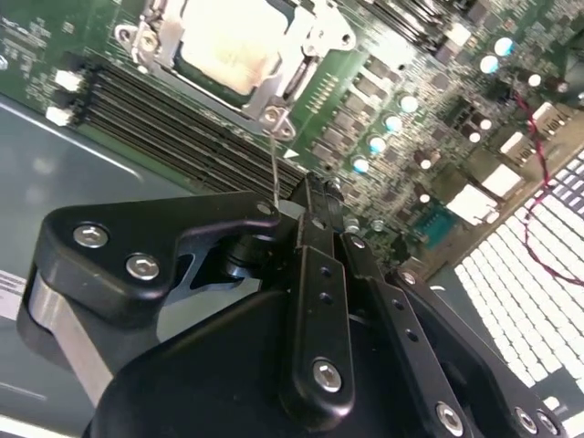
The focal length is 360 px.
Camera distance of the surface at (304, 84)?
185 mm

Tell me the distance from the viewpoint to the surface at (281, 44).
173 mm

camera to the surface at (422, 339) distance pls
83 mm

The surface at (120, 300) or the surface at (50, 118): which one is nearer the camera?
The surface at (120, 300)

